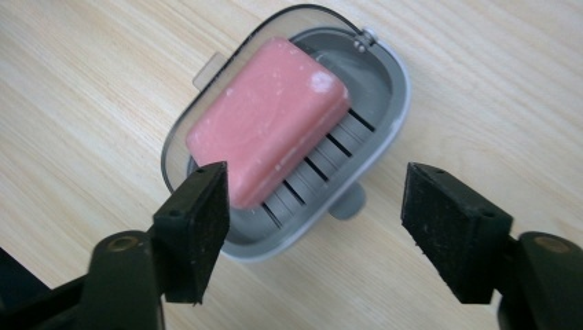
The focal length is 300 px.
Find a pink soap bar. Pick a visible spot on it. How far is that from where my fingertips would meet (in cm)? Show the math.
Where the fingertips would meet: pixel (314, 182), depth ≈ 11.2 cm
Pink soap bar: pixel (282, 103), depth ≈ 14.3 cm
Forward = object depth − fingertip depth = 14.3 − 11.2 = 3.1 cm
Right of the fingertips ≈ -1.3 cm
Down from the fingertips ≈ -3.6 cm
Distance = √(forward² + right² + down²) = √(3.1² + (-1.3)² + (-3.6)²) = 4.9 cm
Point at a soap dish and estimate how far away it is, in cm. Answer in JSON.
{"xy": [321, 189], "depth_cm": 16.1}
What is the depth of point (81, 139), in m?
0.22
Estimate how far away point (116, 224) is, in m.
0.22
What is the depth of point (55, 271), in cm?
22.6
